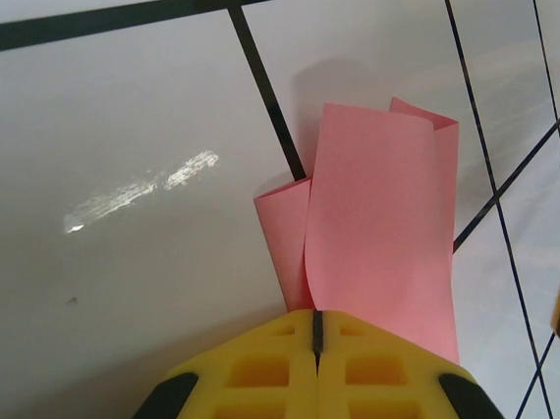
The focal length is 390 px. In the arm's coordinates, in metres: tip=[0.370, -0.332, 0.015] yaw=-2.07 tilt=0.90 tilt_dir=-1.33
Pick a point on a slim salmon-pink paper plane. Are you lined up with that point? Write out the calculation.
Slim salmon-pink paper plane: at (359, 235)
Spot straight below the gripper: (303, 325)
Error right in the image ≈ 0.010 m
Error up in the image ≈ 0.023 m
Image right, in the arm's axes = (cos(yaw), sin(yaw)) = (cos(-2.07), sin(-2.07)) = (-0.479, -0.878)
Image up, in the arm's axes = (-sin(yaw), cos(yaw)) = (0.878, -0.479)
Move = error right × image right + error up × image up = 0.010 × (-0.479, -0.878) + 0.023 × (0.878, -0.479) = (0.015, -0.020) m
Goal = tip + move = (0.370, -0.332) + (0.015, -0.020) = (0.385, -0.352) m
Length of the move = √(0.015² + (-0.020)²) = 0.025 m
Lined up (within 0.02 m)? 0.025 ≥ 0.02, so no
